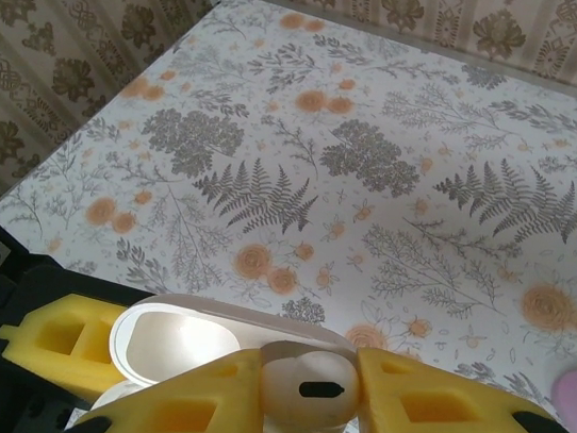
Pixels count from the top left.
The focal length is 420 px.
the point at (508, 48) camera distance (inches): 21.2
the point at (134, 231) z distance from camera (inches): 19.8
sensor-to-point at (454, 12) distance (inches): 21.5
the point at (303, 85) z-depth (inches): 22.7
